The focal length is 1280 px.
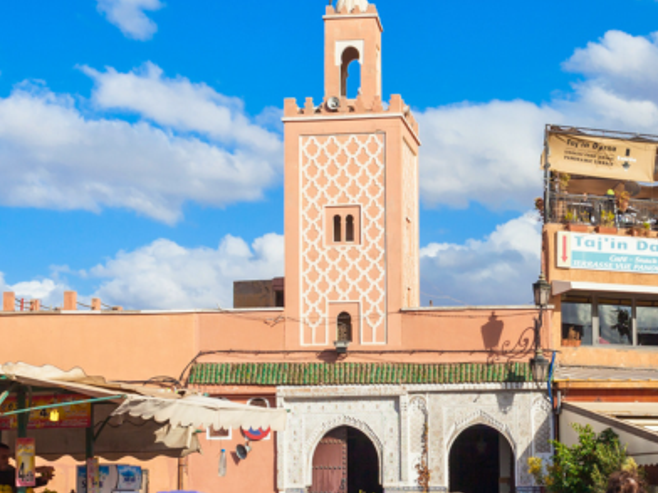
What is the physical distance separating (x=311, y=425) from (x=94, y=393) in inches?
583

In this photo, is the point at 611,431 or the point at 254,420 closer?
the point at 254,420

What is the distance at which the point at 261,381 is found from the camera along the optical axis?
24.9 m

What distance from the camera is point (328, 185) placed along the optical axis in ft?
84.1

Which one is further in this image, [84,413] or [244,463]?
[244,463]

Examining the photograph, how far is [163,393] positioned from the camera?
1078cm

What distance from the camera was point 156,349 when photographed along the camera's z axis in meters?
25.5

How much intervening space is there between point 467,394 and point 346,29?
8143 millimetres

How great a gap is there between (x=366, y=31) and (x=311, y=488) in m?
9.48

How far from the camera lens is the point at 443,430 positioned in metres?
24.2

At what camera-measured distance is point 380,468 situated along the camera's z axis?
957 inches

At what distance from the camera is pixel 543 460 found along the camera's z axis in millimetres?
23445

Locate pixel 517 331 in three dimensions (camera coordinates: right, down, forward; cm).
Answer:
(361, 162, 2440)

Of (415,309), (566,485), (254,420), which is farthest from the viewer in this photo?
(415,309)

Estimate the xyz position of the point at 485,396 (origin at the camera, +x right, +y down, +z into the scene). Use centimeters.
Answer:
(298, 285, 2422)

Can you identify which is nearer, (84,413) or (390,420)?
(84,413)

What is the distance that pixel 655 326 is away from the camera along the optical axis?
84.3ft

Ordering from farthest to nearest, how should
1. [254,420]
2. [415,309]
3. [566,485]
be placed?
[415,309] → [566,485] → [254,420]

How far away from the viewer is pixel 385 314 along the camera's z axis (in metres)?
25.0

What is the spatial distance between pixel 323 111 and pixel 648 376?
8.30 meters

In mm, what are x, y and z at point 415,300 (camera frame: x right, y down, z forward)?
(1775, 1119, 26293)

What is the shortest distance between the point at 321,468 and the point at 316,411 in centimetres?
109

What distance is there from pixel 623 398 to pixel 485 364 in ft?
8.82
